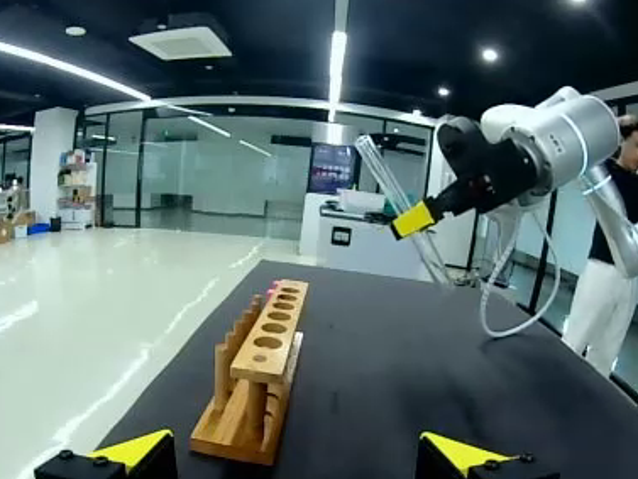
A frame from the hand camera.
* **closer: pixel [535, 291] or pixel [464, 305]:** pixel [464, 305]
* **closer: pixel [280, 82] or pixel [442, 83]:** pixel [442, 83]
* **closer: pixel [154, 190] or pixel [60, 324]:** pixel [60, 324]
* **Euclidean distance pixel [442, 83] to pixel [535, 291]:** 9.6 feet
